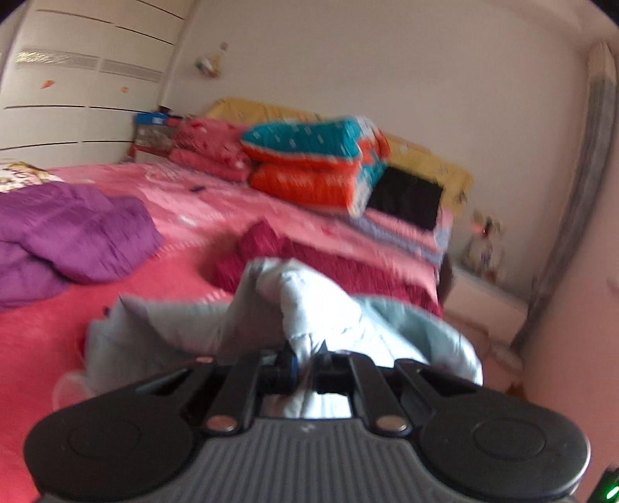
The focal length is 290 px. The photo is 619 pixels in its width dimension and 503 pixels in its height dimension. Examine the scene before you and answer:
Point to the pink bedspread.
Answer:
[50,348]

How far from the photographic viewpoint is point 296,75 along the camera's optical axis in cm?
173.2

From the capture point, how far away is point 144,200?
2.728 ft

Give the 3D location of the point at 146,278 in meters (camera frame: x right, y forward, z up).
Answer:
(-0.294, 0.467, -0.007)

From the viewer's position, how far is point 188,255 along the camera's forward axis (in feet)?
1.960

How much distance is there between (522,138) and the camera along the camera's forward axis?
51.40 inches

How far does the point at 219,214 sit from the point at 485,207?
61.66 inches

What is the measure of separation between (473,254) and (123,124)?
3.007m

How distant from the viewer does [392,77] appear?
1.513 m

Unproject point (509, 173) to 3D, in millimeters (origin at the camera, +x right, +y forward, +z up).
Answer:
(1286, 1414, 641)

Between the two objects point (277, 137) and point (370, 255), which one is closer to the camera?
point (370, 255)

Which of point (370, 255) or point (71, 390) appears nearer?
point (71, 390)

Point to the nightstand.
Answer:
(483, 293)

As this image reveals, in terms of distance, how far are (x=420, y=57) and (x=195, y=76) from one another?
1.894 meters

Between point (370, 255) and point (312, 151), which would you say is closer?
point (370, 255)

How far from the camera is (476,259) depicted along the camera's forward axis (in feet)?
5.205

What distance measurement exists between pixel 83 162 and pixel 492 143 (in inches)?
121.80

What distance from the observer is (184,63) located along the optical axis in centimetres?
200.6

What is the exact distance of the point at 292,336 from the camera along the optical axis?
11.8 centimetres

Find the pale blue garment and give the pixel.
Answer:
(309,305)
